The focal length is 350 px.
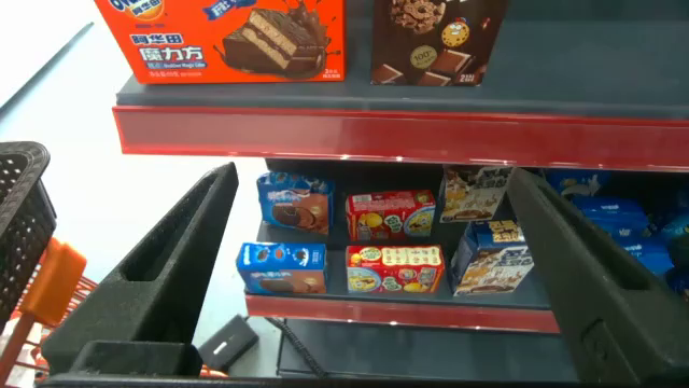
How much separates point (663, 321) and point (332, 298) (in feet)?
1.780

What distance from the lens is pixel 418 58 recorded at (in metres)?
0.264

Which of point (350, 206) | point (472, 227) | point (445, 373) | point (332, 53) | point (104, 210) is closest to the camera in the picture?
point (332, 53)

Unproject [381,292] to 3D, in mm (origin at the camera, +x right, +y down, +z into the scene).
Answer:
(59, 158, 592)

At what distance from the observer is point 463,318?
59.5 cm

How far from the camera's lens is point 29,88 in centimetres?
175.8

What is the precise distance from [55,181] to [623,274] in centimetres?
180.9

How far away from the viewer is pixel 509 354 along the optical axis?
906 mm

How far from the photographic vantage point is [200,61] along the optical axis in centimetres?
27.2

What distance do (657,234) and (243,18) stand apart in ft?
2.296

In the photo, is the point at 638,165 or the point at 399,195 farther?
the point at 399,195

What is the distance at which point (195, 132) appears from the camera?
28.3 cm

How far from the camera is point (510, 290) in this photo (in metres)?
0.572

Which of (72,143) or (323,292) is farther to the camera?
(72,143)

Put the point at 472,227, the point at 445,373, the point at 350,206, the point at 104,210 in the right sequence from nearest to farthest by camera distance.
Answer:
the point at 472,227, the point at 350,206, the point at 445,373, the point at 104,210

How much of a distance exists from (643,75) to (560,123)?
0.097 meters

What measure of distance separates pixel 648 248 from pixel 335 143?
520 millimetres

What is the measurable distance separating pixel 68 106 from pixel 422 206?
1877mm

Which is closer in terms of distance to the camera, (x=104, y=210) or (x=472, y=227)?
(x=472, y=227)

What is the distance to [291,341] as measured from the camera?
0.954 meters

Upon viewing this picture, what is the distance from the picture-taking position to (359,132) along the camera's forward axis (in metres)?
0.276

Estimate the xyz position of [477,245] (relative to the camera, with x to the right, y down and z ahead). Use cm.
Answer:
(18.2, 6.6, 49.2)

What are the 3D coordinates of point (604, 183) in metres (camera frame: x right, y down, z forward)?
(0.425, -0.023, 0.581)
